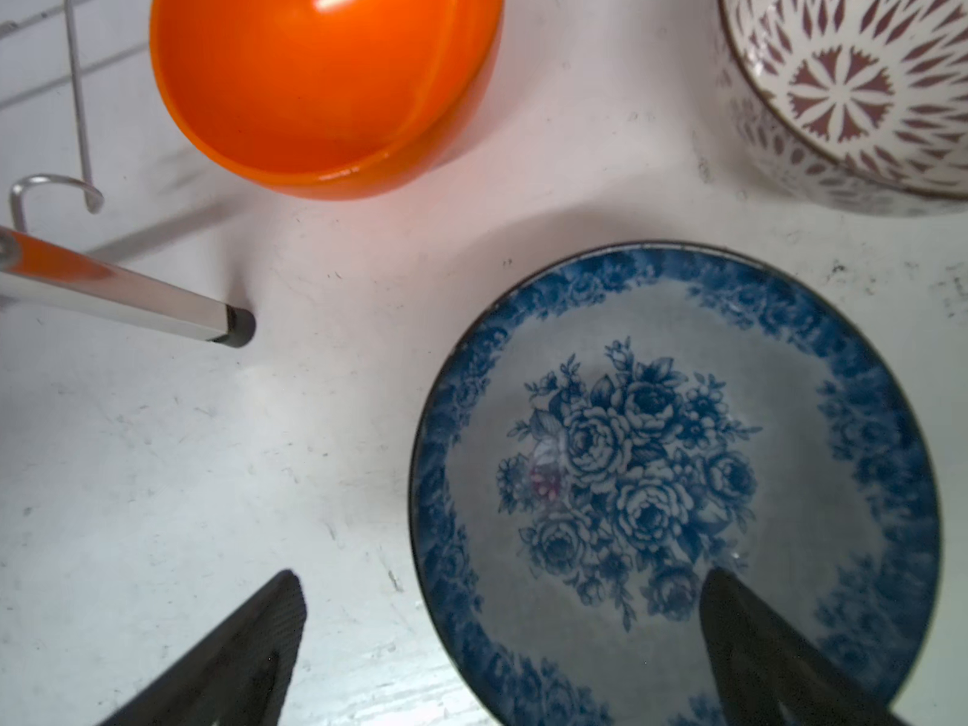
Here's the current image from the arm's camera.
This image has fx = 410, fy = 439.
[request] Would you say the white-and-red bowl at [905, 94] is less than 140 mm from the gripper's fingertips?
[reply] no
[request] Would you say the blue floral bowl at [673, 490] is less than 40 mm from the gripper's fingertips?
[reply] no
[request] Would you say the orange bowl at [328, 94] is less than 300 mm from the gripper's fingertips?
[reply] yes
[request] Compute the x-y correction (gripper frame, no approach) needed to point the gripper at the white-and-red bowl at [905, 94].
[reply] 139 mm right, then 100 mm up
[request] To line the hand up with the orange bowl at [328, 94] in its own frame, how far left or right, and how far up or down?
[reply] 66 mm left, then 102 mm up
